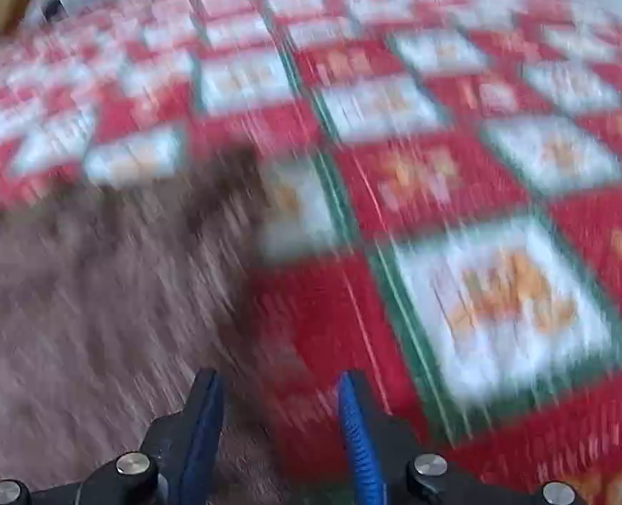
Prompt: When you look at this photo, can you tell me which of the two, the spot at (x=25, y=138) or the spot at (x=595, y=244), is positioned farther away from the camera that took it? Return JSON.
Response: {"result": "spot at (x=25, y=138)"}

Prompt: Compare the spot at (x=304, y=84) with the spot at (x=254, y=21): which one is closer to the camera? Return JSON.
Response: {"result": "spot at (x=304, y=84)"}

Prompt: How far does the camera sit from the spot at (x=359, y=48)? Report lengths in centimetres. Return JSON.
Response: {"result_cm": 39.7}

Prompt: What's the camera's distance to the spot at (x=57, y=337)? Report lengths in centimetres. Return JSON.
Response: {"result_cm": 17.4}

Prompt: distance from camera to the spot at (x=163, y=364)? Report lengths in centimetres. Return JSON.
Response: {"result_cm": 15.5}

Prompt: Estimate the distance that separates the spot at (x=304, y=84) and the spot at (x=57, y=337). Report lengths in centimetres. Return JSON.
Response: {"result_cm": 27.2}

